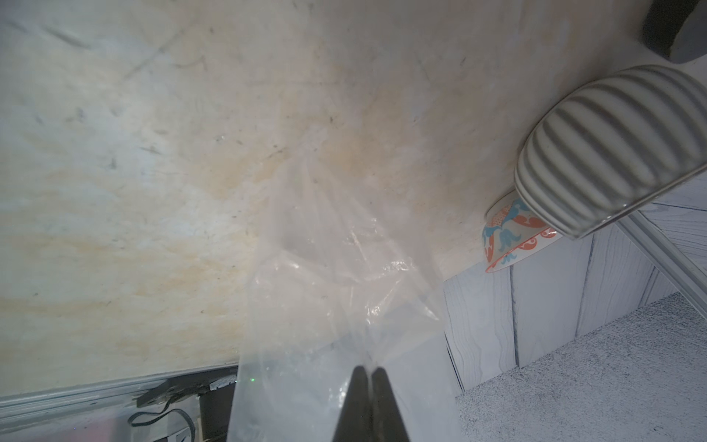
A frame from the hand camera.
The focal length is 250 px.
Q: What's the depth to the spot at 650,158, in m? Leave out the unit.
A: 0.129
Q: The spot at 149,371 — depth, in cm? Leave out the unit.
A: 26.5
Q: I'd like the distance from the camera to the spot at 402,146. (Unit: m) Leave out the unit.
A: 0.137
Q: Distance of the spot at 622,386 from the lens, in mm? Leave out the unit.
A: 475
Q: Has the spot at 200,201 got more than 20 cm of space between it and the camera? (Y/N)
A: N
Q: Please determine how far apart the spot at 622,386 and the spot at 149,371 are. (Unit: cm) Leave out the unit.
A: 77.5
